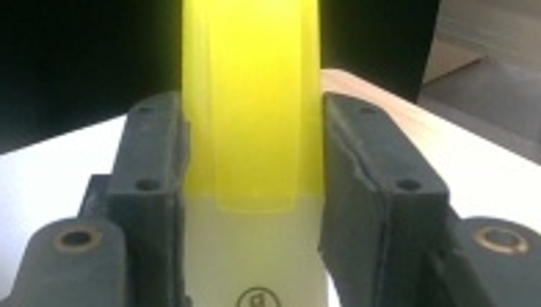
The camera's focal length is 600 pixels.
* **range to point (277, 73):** 0.09 m
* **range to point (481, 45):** 1.70 m
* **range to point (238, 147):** 0.09 m
